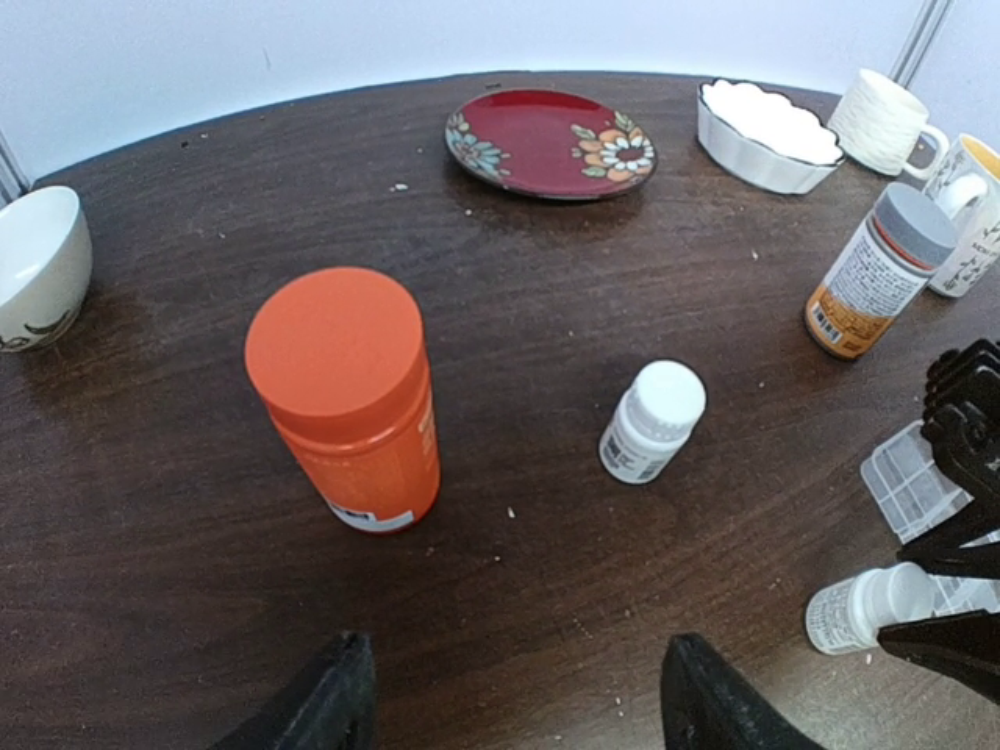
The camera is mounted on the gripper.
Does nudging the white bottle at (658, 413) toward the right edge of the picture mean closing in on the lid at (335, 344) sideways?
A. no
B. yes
A.

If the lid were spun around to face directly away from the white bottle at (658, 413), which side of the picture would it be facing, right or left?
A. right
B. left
B.

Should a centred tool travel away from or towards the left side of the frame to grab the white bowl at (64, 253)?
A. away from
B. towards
B.

